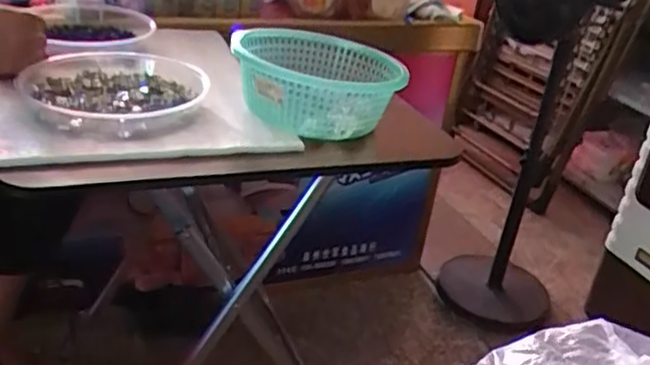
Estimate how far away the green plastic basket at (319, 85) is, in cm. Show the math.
Edges: (229, 47), (409, 79)
Real span ≈ 25.2 cm
Apparent span = √((409 - 229)² + (79 - 47)²) = 183 px
Focal length ≈ 640 px
Depth = focal length · real span / apparent span = 640 · 25.2 / 183 = 88.1 cm
